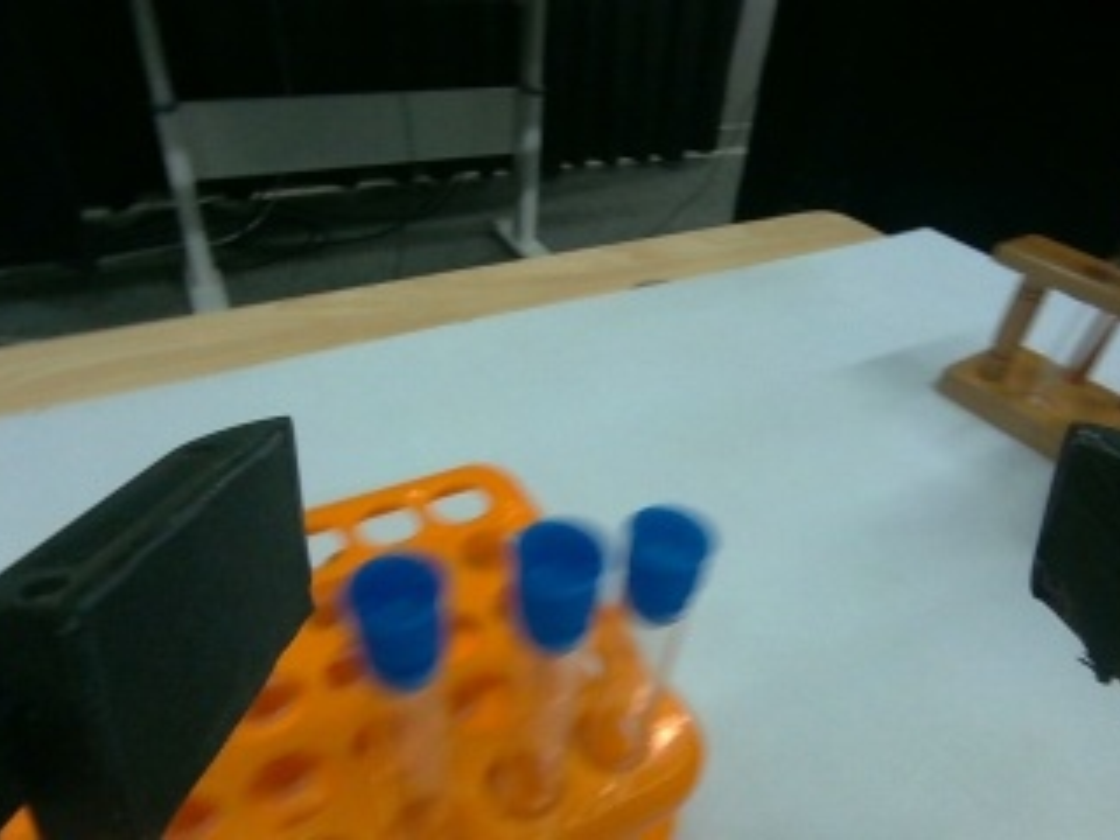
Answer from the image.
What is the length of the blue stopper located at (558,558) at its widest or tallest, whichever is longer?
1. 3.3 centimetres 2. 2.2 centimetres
2

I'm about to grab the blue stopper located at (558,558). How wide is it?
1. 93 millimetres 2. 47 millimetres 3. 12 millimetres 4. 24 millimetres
3

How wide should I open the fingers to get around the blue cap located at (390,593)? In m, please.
0.012 metres

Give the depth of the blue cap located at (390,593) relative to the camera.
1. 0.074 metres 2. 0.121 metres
2

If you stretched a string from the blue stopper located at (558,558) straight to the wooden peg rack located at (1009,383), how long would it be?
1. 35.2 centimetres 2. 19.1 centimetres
1

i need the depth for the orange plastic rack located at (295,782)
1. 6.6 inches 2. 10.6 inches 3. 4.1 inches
1

